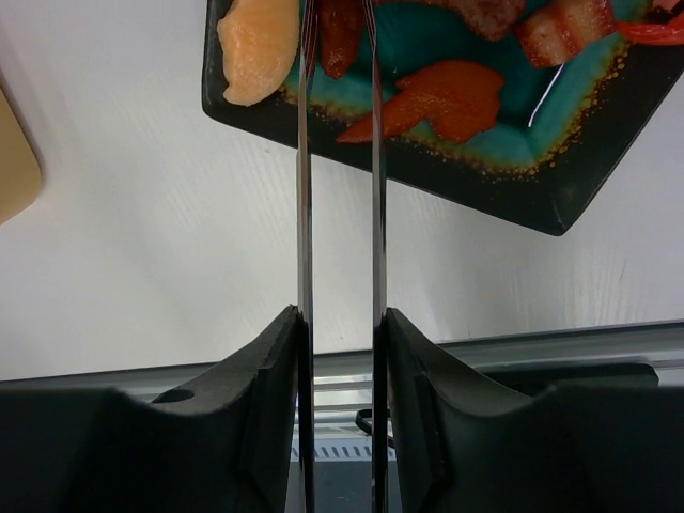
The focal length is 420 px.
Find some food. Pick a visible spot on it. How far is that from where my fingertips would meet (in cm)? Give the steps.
Where the fingertips would meet: pixel (341, 315), depth ~ 14.9 cm
Food: pixel (260, 29), depth ~ 18.8 cm
Forward = object depth - fingertip depth = 18.8 - 14.9 = 3.9 cm
Right of the fingertips ~ -3.7 cm
Down from the fingertips ~ -12.5 cm
Straight-line distance = sqrt(forward**2 + right**2 + down**2) = sqrt(3.9**2 + (-3.7)**2 + (-12.5)**2) = 13.6 cm
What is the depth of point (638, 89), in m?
0.185
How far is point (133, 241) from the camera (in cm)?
30.6
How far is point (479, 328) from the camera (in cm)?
30.8
